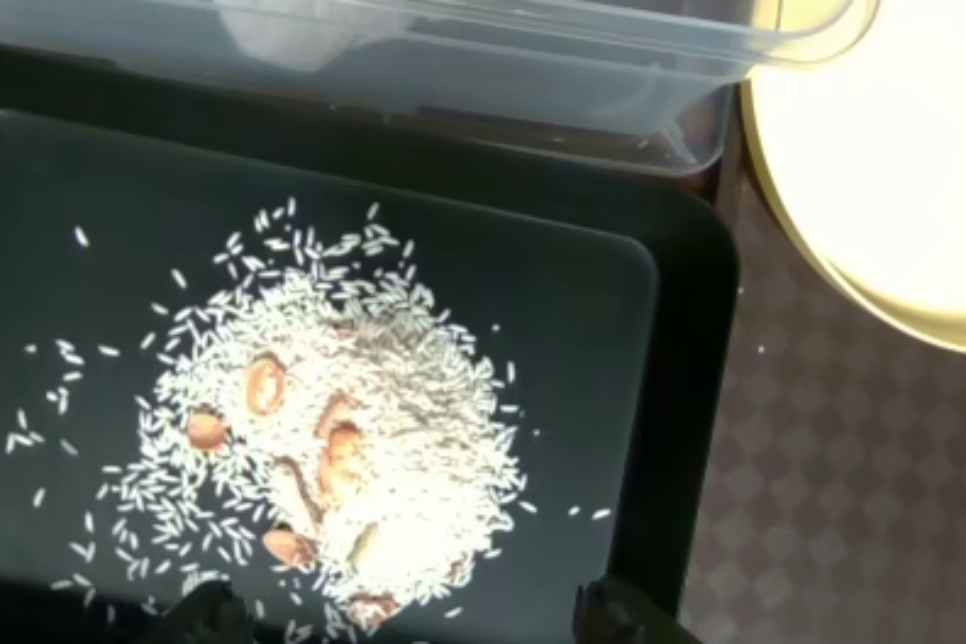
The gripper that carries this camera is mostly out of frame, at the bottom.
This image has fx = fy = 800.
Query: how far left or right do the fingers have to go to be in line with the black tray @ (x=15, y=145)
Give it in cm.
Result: Roughly 13.2 centimetres to the left.
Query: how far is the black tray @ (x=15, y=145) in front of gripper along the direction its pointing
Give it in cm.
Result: Roughly 20.0 centimetres.
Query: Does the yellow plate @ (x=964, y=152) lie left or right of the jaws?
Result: Easy: right.
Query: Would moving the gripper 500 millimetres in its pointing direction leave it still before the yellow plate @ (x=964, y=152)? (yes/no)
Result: No.
